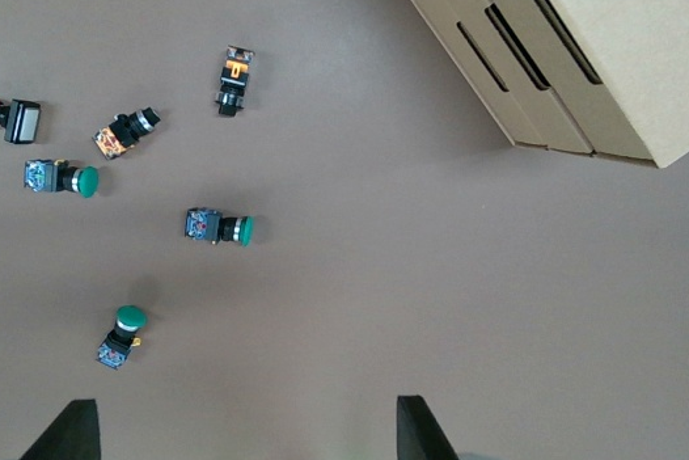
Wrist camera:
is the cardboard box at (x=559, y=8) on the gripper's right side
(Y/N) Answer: Y
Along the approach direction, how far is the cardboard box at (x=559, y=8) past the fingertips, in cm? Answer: 20 centimetres
